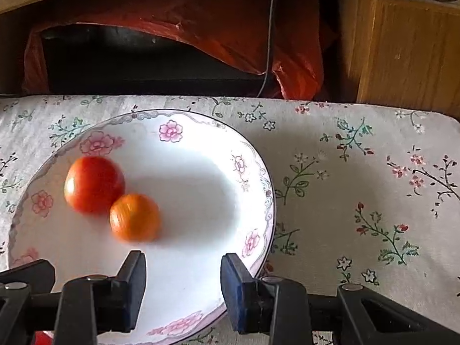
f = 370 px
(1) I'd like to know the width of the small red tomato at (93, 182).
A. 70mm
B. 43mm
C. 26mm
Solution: B. 43mm
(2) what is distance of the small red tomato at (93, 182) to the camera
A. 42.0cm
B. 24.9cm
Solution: B. 24.9cm
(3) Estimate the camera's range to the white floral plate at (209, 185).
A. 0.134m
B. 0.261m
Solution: B. 0.261m
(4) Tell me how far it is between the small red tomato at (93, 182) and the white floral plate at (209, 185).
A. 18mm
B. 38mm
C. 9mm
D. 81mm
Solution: D. 81mm
